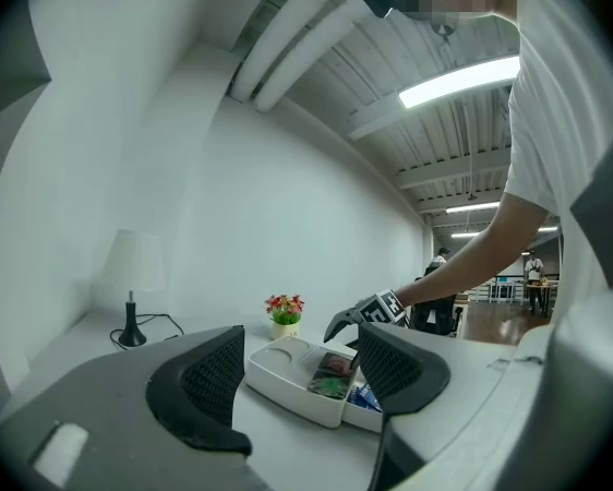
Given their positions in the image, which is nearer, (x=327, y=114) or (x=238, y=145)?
(x=238, y=145)

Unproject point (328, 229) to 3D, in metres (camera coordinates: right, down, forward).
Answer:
(0.230, -0.161, 1.670)

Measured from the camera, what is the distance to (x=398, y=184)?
9.301ft

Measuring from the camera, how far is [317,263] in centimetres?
156.5

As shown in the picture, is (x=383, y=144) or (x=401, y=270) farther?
(x=401, y=270)

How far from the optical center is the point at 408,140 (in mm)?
1993

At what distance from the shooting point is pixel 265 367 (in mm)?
335

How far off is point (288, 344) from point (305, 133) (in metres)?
1.805

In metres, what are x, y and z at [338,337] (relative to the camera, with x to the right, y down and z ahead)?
(0.380, 1.073, 1.775)

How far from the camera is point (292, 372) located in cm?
33.0

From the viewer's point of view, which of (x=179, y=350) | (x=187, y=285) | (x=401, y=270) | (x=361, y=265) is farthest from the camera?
(x=401, y=270)

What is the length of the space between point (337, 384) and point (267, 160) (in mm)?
1423

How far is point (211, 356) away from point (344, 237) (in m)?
1.821

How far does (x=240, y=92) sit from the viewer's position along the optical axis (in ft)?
3.136

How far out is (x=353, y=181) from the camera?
1992 mm

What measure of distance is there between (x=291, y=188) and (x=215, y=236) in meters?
0.760

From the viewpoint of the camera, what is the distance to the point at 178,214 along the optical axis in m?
0.671

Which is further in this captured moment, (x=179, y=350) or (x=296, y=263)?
(x=296, y=263)

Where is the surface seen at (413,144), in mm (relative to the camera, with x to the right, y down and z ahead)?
(1680, -1535, 2051)

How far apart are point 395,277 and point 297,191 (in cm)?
239.7

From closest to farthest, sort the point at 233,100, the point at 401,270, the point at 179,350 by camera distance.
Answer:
the point at 179,350, the point at 233,100, the point at 401,270

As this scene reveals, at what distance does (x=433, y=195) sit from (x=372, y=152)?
7.760ft

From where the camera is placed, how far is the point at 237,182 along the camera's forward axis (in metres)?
1.075
